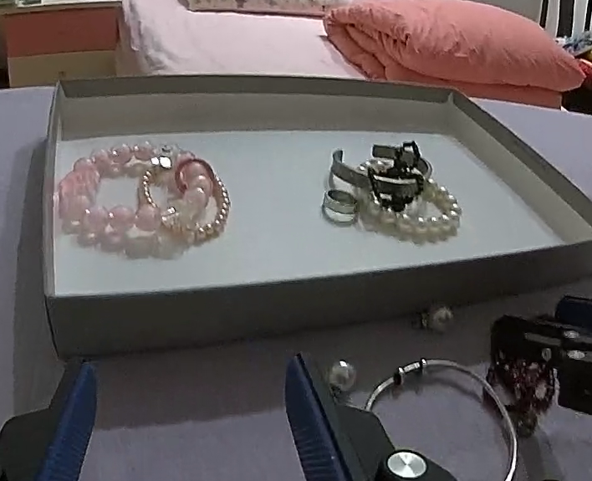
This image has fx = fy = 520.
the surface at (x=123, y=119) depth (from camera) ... 31.7 centimeters
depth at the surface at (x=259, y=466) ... 16.3 centimeters
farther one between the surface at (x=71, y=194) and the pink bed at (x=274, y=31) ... the pink bed at (x=274, y=31)
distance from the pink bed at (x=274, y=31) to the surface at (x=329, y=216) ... 143.5 centimeters
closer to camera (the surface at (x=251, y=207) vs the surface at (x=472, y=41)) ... the surface at (x=251, y=207)
